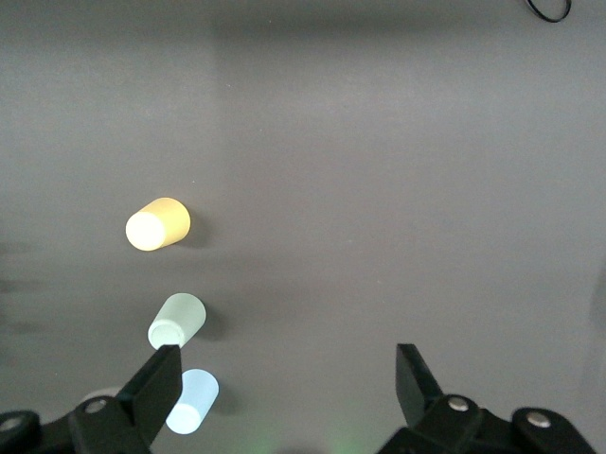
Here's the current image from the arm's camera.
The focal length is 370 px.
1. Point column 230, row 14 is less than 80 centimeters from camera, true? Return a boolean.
true
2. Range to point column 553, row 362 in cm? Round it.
~65 centimeters
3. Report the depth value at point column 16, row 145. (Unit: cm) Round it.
~57 centimeters
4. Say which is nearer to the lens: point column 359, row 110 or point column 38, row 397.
point column 359, row 110
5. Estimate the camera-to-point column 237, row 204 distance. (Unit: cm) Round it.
~59 centimeters
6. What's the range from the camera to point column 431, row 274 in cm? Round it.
~62 centimeters
